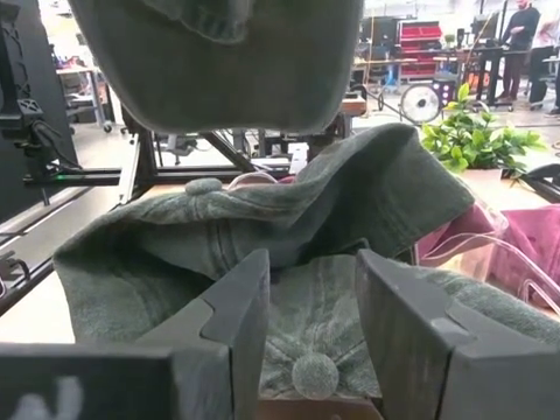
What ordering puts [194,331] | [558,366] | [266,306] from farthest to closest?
[266,306] → [194,331] → [558,366]

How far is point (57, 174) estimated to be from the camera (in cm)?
86.2

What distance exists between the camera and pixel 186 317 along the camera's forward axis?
0.066 m

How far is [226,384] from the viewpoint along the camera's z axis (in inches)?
2.23

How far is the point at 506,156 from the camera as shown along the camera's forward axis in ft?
1.816

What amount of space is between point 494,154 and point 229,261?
529mm

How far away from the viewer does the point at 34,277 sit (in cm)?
46.7

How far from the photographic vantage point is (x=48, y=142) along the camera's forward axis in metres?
0.829

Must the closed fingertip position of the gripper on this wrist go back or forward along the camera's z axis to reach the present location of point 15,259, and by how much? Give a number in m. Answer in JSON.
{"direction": "forward", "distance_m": 0.336}

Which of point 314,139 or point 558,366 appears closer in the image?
point 558,366

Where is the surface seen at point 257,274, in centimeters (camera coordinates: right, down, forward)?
(-0.5, 1.5, 8.6)

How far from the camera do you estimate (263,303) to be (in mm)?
88

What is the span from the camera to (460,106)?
0.574 m

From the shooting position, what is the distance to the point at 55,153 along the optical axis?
849 millimetres

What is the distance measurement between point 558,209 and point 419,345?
46.6 cm

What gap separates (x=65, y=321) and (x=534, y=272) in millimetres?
474

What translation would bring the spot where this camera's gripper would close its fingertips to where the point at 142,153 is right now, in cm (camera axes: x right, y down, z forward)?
(-29.6, -13.7, 67.7)

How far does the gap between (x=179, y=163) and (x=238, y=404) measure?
0.908 m

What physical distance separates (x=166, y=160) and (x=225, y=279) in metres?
0.908

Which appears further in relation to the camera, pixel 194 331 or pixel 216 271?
pixel 216 271

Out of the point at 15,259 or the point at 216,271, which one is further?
the point at 15,259

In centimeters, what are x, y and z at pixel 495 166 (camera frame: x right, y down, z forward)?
(31.8, -6.5, 56.1)

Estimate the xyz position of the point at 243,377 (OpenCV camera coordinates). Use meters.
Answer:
(-0.007, 0.031, 0.069)

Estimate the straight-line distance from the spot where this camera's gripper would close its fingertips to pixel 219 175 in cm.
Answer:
71.6

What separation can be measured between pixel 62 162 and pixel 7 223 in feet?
9.834

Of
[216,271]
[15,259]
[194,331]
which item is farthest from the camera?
[15,259]

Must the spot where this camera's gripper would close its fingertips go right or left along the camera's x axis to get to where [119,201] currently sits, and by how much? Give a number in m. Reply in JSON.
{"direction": "left", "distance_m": 0.315}
